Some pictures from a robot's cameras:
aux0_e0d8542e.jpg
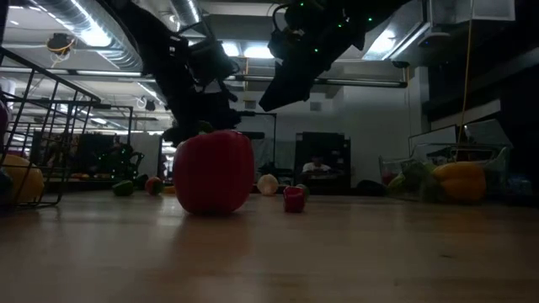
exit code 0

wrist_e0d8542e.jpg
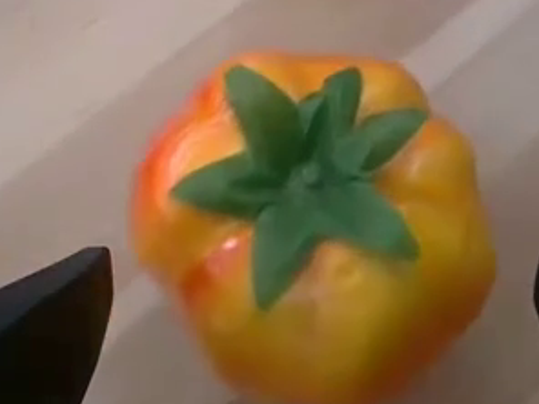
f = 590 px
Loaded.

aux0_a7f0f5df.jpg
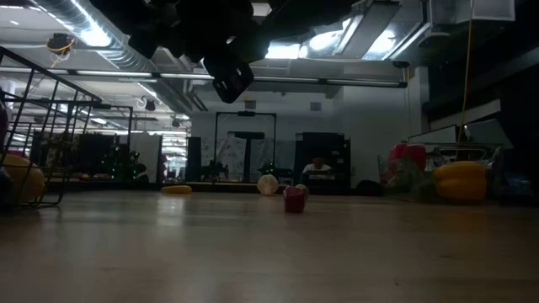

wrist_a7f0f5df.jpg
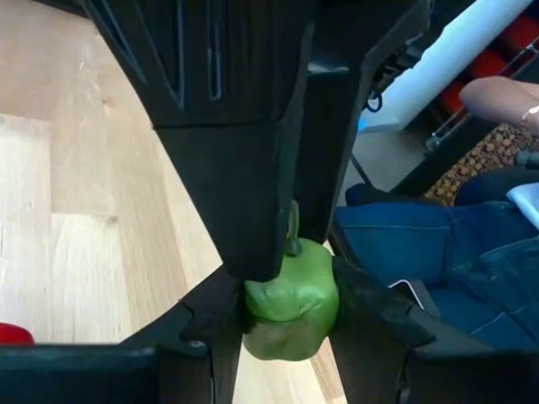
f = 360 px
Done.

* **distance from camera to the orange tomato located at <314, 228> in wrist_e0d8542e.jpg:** 105 millimetres
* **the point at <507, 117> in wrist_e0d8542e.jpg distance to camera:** 175 millimetres
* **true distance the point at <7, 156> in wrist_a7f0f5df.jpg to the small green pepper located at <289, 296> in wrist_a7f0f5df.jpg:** 280 millimetres
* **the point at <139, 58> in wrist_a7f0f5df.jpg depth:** 67 millimetres
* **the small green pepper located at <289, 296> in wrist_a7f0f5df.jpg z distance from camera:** 84 millimetres
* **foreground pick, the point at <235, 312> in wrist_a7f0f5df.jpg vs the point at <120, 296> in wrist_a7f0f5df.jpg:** the point at <235, 312> in wrist_a7f0f5df.jpg
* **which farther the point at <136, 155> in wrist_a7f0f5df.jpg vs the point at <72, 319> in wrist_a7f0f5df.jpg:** the point at <136, 155> in wrist_a7f0f5df.jpg
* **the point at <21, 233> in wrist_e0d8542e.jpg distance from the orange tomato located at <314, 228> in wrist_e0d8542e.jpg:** 101 millimetres
